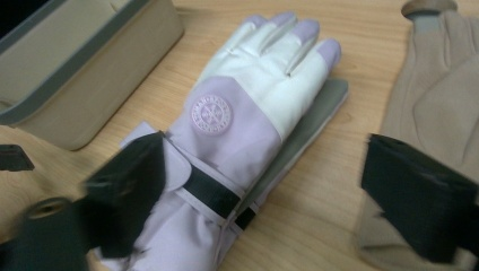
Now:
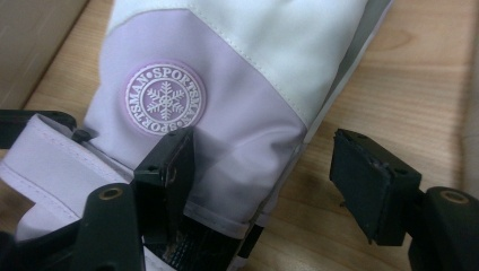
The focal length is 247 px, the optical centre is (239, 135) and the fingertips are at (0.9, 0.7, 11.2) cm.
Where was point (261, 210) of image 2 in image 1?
[254, 199]
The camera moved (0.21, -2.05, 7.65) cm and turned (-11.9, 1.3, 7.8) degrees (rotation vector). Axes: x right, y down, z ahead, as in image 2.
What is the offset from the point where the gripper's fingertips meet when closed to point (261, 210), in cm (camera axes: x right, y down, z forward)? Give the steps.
In image 1: (254, 199)
Lens distortion: small
With the camera's turn undone = (254, 199) rotated by (11.9, -1.3, -7.8) degrees = (253, 144)
Disparity in y = 144 - 210 = -66 px
Pixels from centre = 144 - 135 = 9 px
Depth = (focal length × move down - pixels from centre × move ahead) / disparity = (247 × (-2.05) - 9 × 7.65) / (-66) = (-506.35 - 68.85) / (-66) = -575.2 / (-66) = 8.7 cm
Right of the camera = (x - centre x) × depth / focal length = (261 - 239) × 8.7 / 247 = 0.8 cm
Down from the camera = (y - centre y) × depth / focal length = (210 - 135) × 8.7 / 247 = 2.6 cm
From the fingertips = (right, down, depth) - fingertips = (0.8, 2.6, 8.7) - (0.9, 0.7, 11.2) = (-0.1, 1.9, -2.5) cm
Between the fingers? maybe
